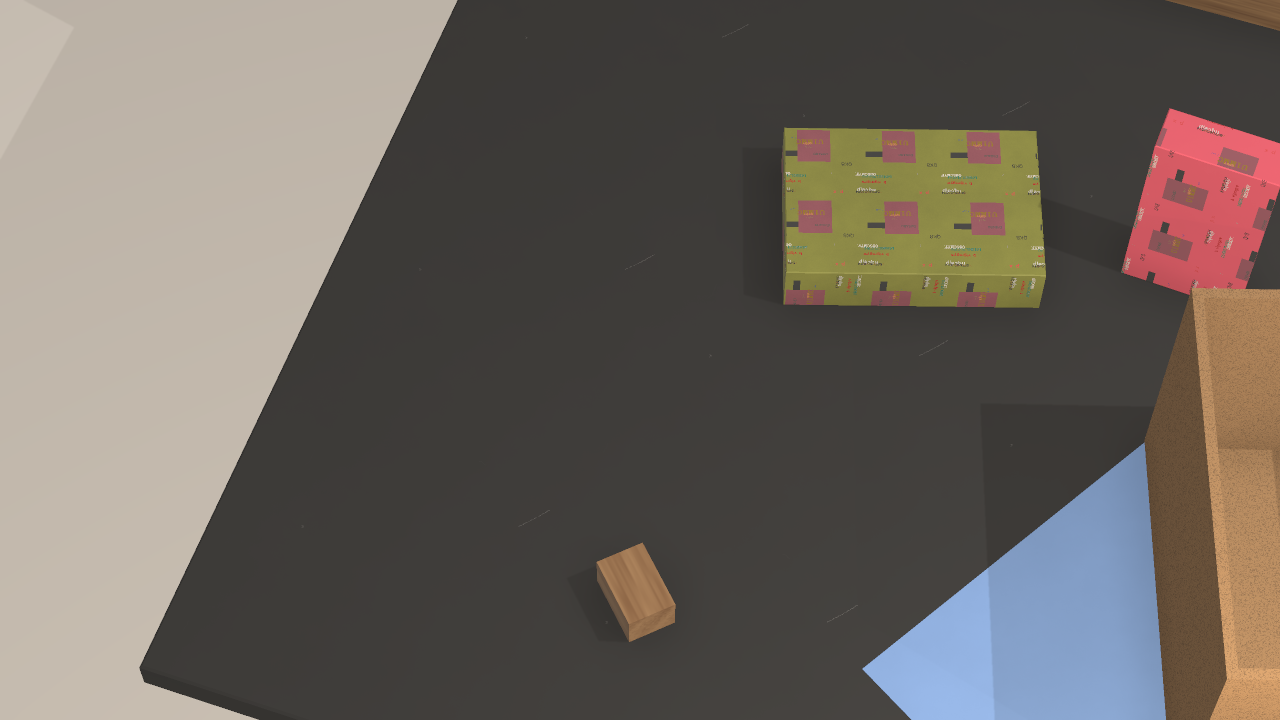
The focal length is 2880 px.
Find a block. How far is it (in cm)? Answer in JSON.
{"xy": [635, 592], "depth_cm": 211.0}
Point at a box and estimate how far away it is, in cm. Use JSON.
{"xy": [912, 218], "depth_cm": 225.7}
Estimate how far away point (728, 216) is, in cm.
231.6
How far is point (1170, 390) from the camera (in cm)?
209.9
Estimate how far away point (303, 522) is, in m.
2.17
